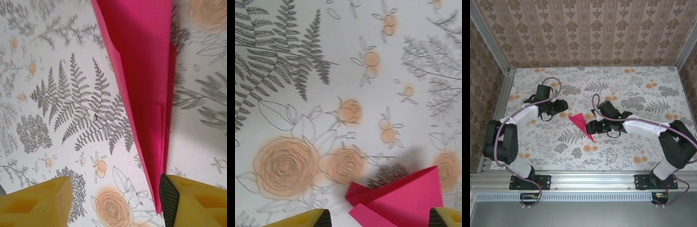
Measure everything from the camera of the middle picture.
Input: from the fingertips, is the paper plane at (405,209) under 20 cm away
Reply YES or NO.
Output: YES
